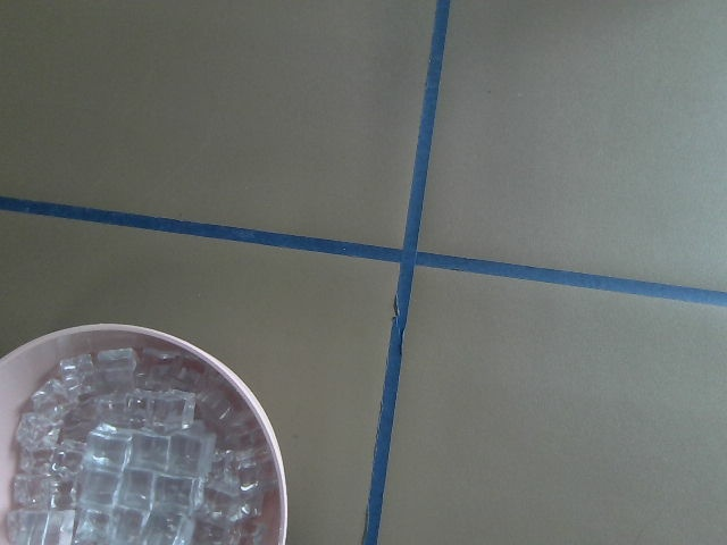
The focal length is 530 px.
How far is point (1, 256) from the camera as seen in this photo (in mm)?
394

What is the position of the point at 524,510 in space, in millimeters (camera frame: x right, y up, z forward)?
(113, -170, 371)

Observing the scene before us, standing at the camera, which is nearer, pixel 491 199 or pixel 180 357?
pixel 180 357

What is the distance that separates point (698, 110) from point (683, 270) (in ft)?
0.396

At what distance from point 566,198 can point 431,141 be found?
0.355 feet

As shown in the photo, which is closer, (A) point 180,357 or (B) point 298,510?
(A) point 180,357

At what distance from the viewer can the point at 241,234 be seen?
391 millimetres

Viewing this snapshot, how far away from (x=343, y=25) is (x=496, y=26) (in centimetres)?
11.7

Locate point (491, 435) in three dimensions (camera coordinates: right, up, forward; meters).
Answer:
(0.090, -0.118, 0.376)

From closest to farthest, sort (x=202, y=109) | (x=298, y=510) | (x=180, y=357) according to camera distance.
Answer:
1. (x=180, y=357)
2. (x=298, y=510)
3. (x=202, y=109)

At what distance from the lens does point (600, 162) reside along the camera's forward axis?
15.30 inches

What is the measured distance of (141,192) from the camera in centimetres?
39.6

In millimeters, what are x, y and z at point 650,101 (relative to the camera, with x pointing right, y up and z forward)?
(213, 126, 391)

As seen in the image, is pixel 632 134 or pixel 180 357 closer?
pixel 180 357

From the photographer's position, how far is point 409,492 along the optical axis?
37.4cm

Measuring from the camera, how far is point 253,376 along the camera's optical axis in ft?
1.255

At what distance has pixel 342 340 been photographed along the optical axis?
1.258ft

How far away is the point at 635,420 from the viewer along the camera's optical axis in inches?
14.74

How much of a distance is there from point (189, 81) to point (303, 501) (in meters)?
0.324

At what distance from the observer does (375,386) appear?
38.0 cm

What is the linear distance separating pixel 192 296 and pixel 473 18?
0.298 meters

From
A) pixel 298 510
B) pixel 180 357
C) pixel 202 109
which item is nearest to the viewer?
pixel 180 357

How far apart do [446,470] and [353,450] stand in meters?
0.068
